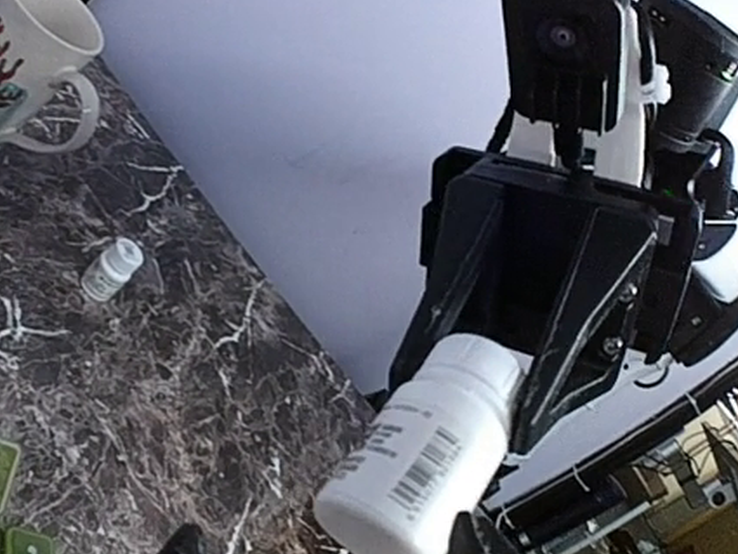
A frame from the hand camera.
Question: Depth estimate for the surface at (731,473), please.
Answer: 31.9 in

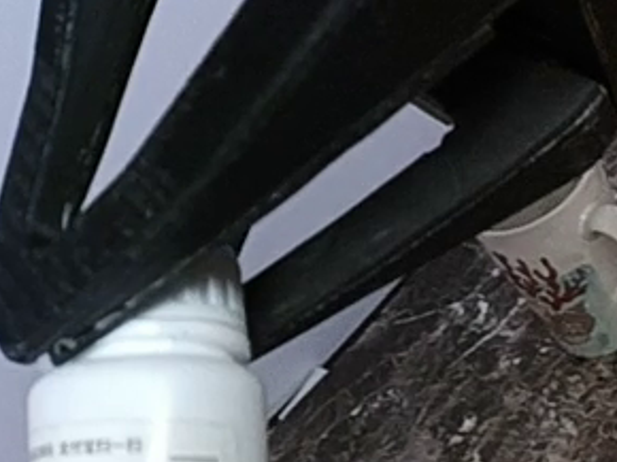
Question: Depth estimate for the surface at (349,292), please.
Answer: 4.1 in

